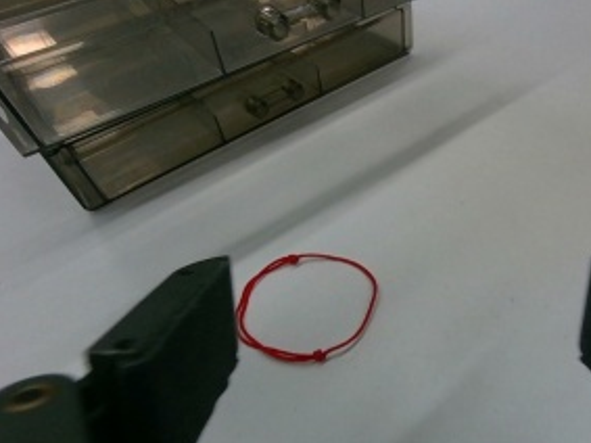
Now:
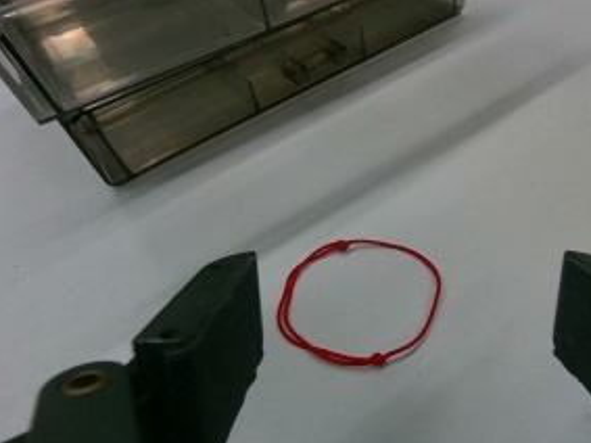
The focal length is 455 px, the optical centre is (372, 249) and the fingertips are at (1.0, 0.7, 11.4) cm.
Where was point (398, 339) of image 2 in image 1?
[337, 337]
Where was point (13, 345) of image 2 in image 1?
out of view
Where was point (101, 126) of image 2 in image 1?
[79, 157]
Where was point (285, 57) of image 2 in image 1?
[247, 94]
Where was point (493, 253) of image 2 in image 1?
[426, 263]
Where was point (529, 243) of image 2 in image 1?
[458, 254]
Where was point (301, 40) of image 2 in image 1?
[263, 79]
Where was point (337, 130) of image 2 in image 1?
[294, 158]
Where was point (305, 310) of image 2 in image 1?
[259, 316]
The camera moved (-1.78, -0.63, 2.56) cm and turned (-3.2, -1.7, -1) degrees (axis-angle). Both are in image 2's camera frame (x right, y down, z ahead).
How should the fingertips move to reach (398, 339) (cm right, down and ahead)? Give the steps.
Match in image 1: (337, 337)
Lens distortion: small
Without the rotation = (337, 337) rotated by (3.2, 1.7, 1) degrees = (350, 310)
Disparity in x = 350 − 398 = -48 px
Pixels from centre = 350 − 372 = -22 px
Depth = (focal length × move right − pixels from centre × move ahead) / disparity = (455 × (-1.78) − (-22) × 2.56) / (-48) = (-809.9 − (-56.32)) / (-48) = -753.58 / (-48) = 15.7 cm
Right of the camera = (x − centre x) × depth / focal length = (398 − 372) × 15.7 / 455 = 0.9 cm
Down from the camera = (y − centre y) × depth / focal length = (339 − 249) × 15.7 / 455 = 3.1 cm
From the fingertips = (right, down, depth) − fingertips = (0.9, 3.1, 15.7) − (1.0, 0.7, 11.4) = (-0.1, 2.4, 4.3) cm
Between the fingers? no
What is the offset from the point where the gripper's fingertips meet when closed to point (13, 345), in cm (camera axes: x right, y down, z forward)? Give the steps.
Match in image 1: out of view, so can't triangulate
Estimated depth ≈ 17.2 cm
Right of the camera = (x − centre x) × depth / focal length = (13 − 372) × 17.2 / 455 = -13.6 cm
Down from the camera = (y − centre y) × depth / focal length = (345 − 249) × 17.2 / 455 = 3.6 cm
From the fingertips = (right, down, depth) − fingertips = (-13.6, 3.6, 17.2) − (1.0, 0.7, 11.4) = (-14.6, 2.9, 5.8) cm
Between the fingers? no
